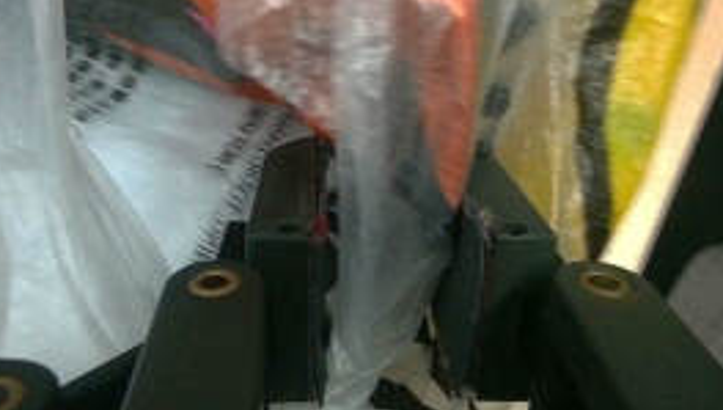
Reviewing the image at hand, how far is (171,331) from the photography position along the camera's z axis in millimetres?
63

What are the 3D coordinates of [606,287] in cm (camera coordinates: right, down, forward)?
(2.9, 1.0, 7.4)

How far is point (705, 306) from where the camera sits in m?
0.206

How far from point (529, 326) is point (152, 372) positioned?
0.048m

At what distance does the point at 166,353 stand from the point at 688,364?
0.168 ft

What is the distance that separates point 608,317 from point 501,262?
0.014m

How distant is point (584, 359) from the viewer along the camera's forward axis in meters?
0.064

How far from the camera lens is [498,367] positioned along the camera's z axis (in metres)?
0.082

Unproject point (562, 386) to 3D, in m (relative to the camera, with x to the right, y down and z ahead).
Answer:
(0.023, 0.021, 0.072)

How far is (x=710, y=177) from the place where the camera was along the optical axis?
8.38 inches

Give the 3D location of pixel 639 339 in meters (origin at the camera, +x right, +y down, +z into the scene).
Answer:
(0.028, 0.014, 0.064)

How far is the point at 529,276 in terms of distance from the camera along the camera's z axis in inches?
3.07

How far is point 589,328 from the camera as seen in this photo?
66 millimetres

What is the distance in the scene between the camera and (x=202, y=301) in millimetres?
68

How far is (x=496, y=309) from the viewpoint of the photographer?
79 millimetres
